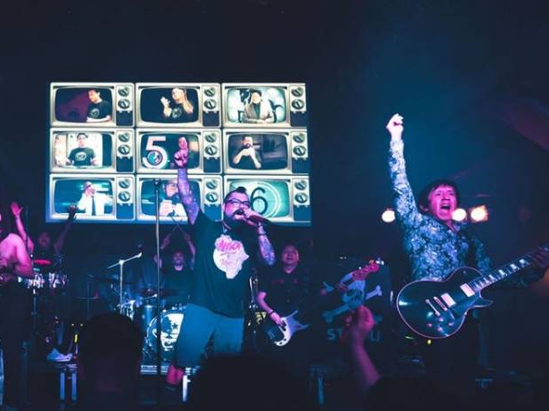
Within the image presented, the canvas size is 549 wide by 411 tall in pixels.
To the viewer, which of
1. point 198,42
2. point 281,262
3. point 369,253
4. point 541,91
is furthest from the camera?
point 369,253

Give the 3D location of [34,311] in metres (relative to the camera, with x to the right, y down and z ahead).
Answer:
(-2.90, 1.28, 8.29)

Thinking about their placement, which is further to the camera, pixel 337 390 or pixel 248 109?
pixel 248 109

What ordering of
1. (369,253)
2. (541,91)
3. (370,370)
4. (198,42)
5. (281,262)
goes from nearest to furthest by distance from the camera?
(370,370), (541,91), (281,262), (198,42), (369,253)

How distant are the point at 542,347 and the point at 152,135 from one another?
681cm

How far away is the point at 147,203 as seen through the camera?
1085 cm

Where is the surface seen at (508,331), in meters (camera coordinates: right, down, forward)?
(3.77, 2.03, 11.39)

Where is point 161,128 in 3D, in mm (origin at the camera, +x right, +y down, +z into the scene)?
(-1810, -1230, 11021)

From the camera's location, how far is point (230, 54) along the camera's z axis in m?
12.4

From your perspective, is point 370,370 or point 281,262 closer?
point 370,370

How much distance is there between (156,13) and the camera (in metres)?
11.2

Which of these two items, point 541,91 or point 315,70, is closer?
point 541,91

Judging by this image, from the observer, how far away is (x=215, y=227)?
7063 mm

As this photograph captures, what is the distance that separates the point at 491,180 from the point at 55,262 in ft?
24.2

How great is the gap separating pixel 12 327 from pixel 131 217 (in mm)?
4185

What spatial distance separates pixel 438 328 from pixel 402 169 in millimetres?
1426

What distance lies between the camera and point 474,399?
2.66 m

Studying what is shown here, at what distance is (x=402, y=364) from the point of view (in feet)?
24.7

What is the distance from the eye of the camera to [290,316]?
30.9 ft

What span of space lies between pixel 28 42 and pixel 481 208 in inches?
330

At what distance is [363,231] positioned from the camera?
14198 mm

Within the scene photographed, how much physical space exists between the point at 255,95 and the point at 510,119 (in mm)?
4017

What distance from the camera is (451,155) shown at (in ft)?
39.7
